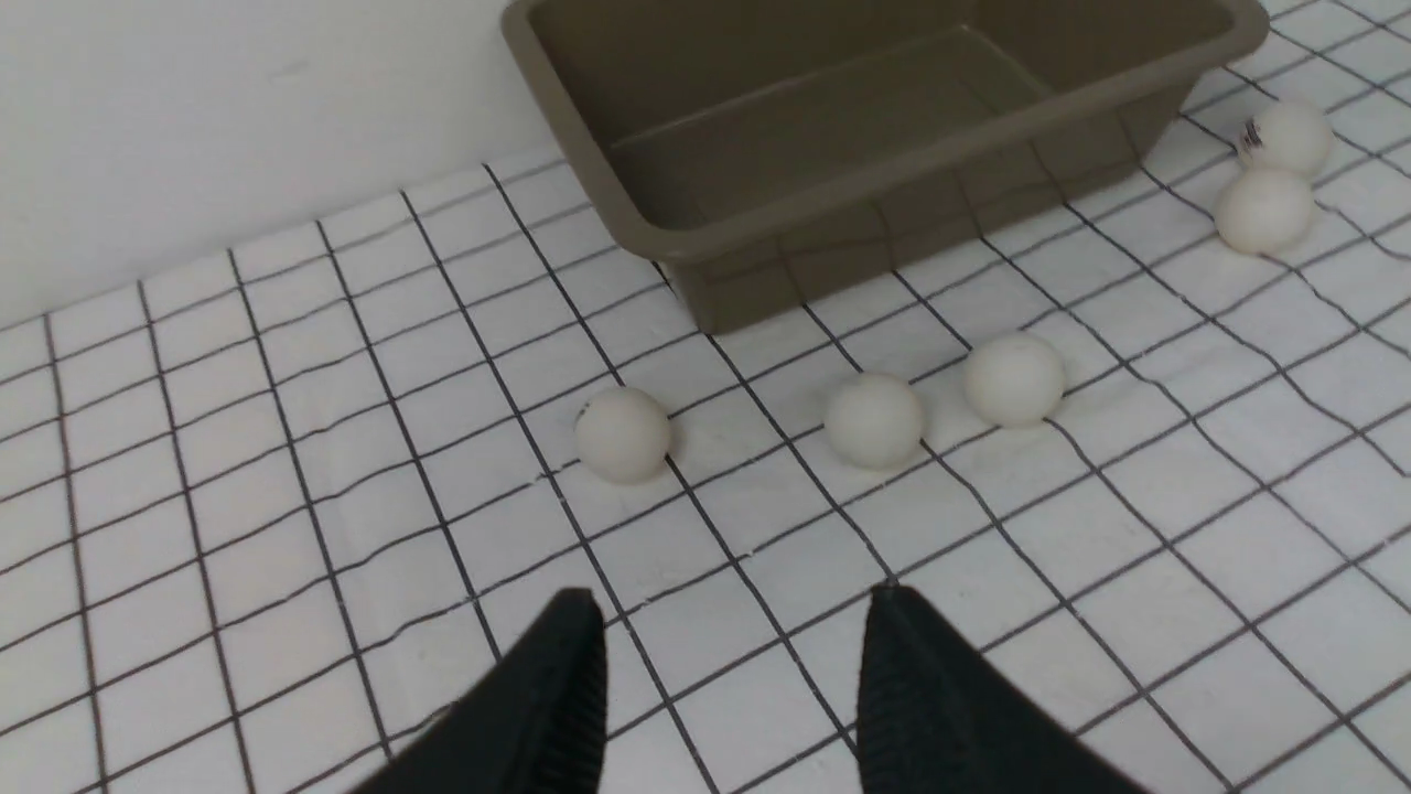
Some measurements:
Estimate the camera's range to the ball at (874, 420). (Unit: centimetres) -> 39.0 centimeters
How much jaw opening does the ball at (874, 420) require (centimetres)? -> 3.9 centimeters
